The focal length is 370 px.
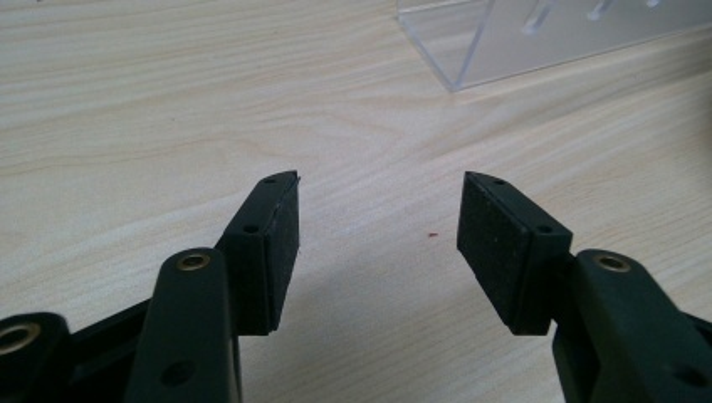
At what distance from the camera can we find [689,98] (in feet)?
0.65

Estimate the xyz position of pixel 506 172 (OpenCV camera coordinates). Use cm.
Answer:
(6.6, -1.3, 16.1)

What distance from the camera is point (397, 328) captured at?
12.3cm

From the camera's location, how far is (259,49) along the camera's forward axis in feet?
0.61

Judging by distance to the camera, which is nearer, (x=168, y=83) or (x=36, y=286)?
(x=36, y=286)

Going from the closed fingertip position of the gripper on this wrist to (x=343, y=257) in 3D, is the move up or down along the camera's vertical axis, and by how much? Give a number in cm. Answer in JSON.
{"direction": "down", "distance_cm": 1.9}

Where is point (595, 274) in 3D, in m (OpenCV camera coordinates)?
(0.043, 0.013, 0.065)

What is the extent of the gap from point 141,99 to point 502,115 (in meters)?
0.17

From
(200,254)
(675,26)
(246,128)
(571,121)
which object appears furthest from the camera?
(675,26)

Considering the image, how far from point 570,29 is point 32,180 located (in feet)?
0.79

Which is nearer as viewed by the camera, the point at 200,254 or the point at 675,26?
the point at 200,254

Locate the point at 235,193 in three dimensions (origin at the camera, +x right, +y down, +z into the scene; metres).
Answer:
(-0.047, -0.003, 0.143)

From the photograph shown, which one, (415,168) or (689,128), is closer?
(415,168)

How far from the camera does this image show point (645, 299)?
0.06 metres

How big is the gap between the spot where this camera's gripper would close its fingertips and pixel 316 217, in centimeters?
3.9

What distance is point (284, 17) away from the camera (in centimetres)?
20.1

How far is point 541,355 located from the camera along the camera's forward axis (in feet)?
0.40

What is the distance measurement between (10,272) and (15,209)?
25 millimetres

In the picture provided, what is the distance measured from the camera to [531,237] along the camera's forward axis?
73mm

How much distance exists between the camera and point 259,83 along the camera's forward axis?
0.17 metres

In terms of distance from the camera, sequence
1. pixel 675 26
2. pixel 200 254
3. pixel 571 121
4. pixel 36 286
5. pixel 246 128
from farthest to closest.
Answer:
pixel 675 26, pixel 571 121, pixel 246 128, pixel 36 286, pixel 200 254

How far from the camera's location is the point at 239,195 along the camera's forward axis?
0.468 feet

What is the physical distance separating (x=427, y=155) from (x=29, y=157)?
0.530 feet

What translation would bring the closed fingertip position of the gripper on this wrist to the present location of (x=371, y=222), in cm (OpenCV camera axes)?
(-0.4, 0.6, 3.1)

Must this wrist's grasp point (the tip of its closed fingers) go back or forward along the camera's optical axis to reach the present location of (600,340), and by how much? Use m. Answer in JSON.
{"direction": "back", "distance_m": 0.055}

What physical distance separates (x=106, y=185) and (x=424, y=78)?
5.92 inches
